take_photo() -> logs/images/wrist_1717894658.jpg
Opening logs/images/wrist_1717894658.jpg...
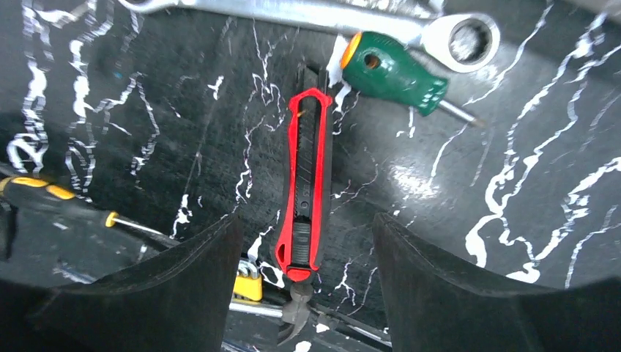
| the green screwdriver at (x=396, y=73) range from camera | 169 millimeters |
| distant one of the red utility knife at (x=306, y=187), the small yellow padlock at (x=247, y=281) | The small yellow padlock |
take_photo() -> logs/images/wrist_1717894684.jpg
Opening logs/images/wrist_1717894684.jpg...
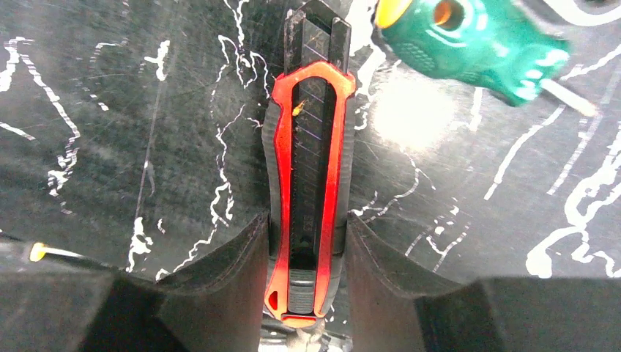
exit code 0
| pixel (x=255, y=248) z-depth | 110 millimeters |
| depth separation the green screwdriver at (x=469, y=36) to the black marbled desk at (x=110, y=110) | 51 millimeters |
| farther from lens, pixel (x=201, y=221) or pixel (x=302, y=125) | Pixel (x=201, y=221) |
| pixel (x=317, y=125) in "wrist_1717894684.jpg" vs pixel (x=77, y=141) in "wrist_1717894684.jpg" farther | Pixel (x=77, y=141) in "wrist_1717894684.jpg" |
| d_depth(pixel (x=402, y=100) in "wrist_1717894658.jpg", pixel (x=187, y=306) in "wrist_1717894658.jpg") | 96 millimeters |
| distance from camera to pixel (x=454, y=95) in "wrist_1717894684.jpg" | 131 millimeters |
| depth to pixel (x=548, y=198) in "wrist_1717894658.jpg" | 214 millimeters |
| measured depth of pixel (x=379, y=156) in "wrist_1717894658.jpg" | 218 millimeters |
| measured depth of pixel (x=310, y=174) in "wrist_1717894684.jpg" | 119 millimeters |
